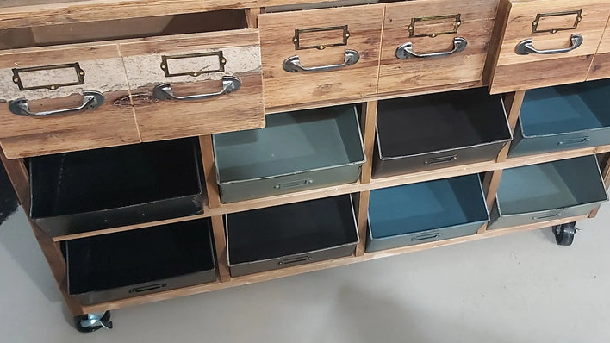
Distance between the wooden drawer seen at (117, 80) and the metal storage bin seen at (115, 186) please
The estimated distance from the metal storage bin seen at (115, 186) to the wooden drawer seen at (117, 80) is 1.2 feet.

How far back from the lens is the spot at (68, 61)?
The camera depth at the spot at (68, 61) is 4.4 feet.

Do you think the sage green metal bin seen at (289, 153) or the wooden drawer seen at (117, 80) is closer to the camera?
Between the sage green metal bin seen at (289, 153) and the wooden drawer seen at (117, 80), the one more in the foreground is the wooden drawer.

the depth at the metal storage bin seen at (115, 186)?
Looking through the camera, the metal storage bin seen at (115, 186) is about 5.5 feet away.

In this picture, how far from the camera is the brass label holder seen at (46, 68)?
The distance from the camera to the brass label holder seen at (46, 68) is 4.4 feet.

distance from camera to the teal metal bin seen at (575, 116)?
The camera depth at the teal metal bin seen at (575, 116) is 6.2 feet.

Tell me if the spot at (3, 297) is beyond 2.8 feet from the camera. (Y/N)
Y.

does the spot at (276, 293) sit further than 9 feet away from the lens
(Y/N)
N.

